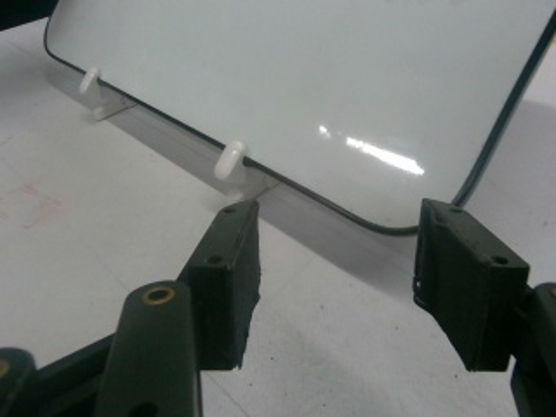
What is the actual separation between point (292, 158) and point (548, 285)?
0.442ft

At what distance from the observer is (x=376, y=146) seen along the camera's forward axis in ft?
0.547

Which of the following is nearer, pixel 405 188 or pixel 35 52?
pixel 405 188

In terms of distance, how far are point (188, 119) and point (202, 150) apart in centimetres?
3.7

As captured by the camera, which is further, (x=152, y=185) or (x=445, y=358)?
(x=152, y=185)

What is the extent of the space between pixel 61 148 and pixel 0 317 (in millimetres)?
143

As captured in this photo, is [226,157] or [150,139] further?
[150,139]

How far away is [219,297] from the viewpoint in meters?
0.075

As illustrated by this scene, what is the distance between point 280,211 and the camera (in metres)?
0.218

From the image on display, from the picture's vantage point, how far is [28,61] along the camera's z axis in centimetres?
41.8

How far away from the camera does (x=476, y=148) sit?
0.471 ft

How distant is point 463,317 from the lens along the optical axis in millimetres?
78

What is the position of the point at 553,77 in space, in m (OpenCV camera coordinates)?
(0.220, -0.105, 0.284)

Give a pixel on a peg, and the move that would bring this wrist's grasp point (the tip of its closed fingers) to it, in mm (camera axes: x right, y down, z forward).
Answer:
(233, 160), offset (-40, -31, 89)

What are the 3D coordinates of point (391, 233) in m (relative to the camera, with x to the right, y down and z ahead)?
(0.049, 0.011, 0.158)

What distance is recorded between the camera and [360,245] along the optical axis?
193 millimetres

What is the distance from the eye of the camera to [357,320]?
16.4 cm

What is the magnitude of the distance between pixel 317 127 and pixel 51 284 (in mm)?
158
